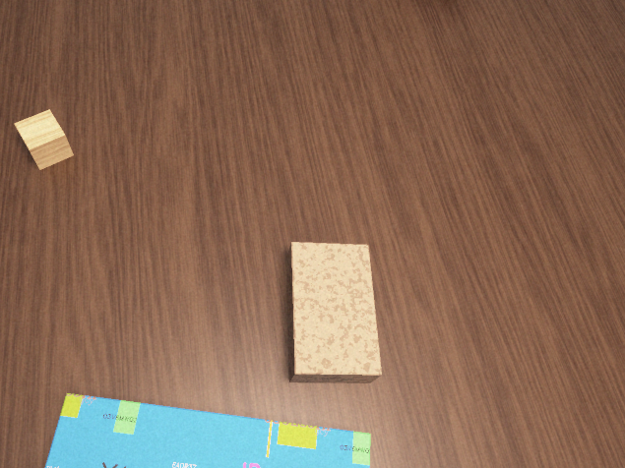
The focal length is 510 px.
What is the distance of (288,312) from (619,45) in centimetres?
48.6

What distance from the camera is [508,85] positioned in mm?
527

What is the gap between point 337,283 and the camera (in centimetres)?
36.3

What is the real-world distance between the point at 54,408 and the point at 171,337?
0.087 m

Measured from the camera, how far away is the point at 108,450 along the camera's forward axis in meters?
0.287

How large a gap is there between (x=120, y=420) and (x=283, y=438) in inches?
3.86

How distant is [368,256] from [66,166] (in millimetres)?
253

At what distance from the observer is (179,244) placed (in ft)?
1.277

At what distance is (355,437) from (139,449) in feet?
0.425

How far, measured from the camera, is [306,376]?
0.337 meters

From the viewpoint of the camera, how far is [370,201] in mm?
437

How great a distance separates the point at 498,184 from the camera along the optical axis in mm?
468

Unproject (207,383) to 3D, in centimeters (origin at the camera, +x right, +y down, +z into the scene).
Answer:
(-7.2, 10.3, 34.7)

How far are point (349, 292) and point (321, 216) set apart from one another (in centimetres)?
8.4

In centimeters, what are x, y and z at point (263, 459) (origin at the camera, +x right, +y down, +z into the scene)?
(-2.9, 13.4, 30.0)

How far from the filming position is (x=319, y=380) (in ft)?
1.159

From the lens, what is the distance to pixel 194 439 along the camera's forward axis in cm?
29.8

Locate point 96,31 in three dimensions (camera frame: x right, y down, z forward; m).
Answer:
(-0.205, -0.193, 0.472)
